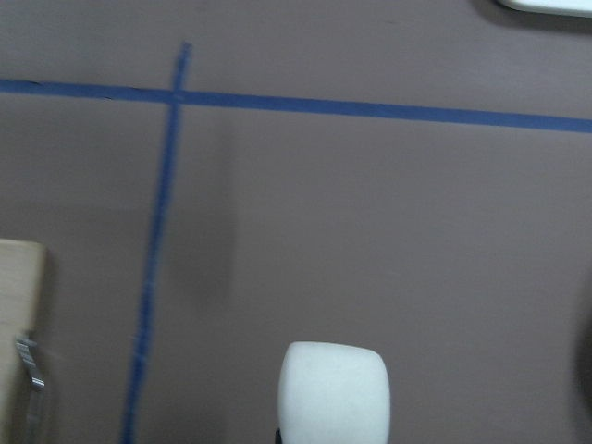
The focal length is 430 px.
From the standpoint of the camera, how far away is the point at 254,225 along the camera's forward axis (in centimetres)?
29.7

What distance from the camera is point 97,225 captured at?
296mm

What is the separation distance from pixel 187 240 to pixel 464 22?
25.0 cm

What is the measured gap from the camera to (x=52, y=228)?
296mm

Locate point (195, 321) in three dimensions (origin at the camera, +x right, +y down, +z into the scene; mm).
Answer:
(-68, 66, 292)

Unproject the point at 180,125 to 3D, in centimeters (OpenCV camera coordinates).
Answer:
(-8.1, -7.0, 30.2)

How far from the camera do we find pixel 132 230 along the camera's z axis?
29.6 centimetres

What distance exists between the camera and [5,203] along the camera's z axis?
0.974ft

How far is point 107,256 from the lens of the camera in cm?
29.5

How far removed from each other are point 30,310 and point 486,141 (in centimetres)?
33.0

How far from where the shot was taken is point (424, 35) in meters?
0.307

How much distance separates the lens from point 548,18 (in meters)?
0.307

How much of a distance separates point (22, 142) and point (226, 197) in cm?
14.8

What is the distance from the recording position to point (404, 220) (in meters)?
0.298

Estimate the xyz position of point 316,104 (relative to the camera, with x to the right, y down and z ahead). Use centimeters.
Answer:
(1.4, -8.4, 30.3)

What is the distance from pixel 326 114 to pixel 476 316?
0.174 m

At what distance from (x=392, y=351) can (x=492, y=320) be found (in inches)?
2.83

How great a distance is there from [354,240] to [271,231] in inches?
2.27
